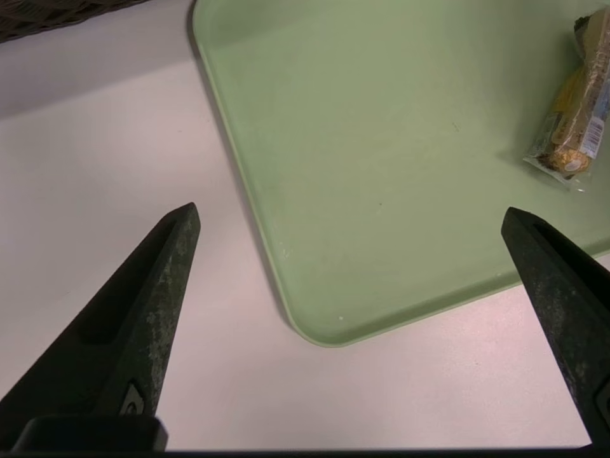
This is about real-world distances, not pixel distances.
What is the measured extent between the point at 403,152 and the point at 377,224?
5.6 centimetres

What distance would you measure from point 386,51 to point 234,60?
0.362ft

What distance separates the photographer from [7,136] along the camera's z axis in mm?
291

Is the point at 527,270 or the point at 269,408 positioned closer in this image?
the point at 527,270

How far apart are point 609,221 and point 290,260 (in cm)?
24.5

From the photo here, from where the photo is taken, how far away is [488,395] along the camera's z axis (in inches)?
11.90

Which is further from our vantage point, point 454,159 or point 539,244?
point 454,159

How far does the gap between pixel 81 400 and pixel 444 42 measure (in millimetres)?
318

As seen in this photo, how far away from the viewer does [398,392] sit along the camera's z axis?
0.984 feet

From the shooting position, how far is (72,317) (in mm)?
293

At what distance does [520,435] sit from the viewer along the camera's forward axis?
0.303 metres

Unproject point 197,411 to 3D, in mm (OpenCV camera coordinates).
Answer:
(-77, 131, 295)

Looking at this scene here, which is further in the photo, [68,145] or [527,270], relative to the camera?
[68,145]

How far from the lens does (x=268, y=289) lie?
11.69 inches

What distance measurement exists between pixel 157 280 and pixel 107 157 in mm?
237

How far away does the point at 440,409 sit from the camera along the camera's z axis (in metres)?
0.301

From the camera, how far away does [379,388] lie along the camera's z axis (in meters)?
0.299

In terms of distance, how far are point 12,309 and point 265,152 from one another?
0.685ft

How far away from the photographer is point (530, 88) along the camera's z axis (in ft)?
0.987

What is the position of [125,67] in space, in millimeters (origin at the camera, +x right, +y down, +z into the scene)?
(-127, -114, 293)

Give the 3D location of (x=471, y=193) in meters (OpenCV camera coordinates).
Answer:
(0.124, -0.026, 0.300)
